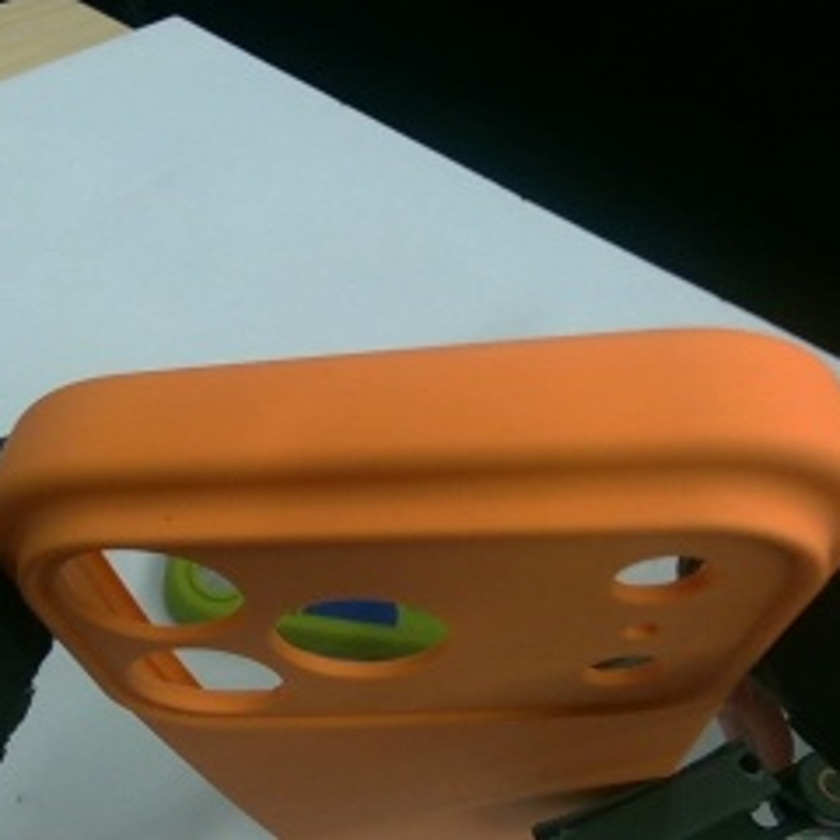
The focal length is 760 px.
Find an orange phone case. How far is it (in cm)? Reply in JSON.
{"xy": [467, 481], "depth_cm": 5.8}
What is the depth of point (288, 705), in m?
0.090
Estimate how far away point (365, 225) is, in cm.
38.1
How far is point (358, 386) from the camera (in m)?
0.062
